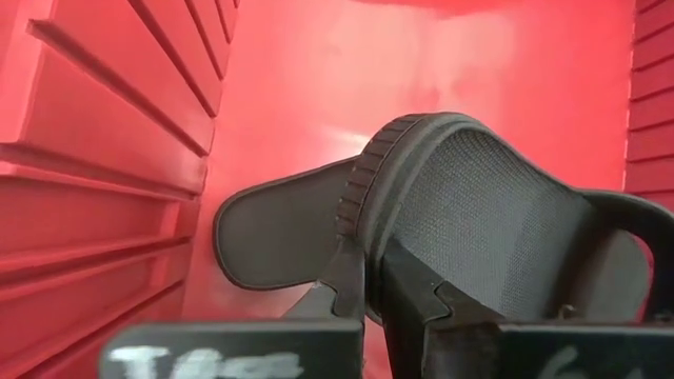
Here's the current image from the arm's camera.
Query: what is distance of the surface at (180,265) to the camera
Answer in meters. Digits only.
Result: 0.242
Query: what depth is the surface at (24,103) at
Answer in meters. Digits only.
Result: 0.086
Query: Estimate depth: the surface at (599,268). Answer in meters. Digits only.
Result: 0.188
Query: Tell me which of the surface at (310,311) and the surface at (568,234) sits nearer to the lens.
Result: surface at (310,311)
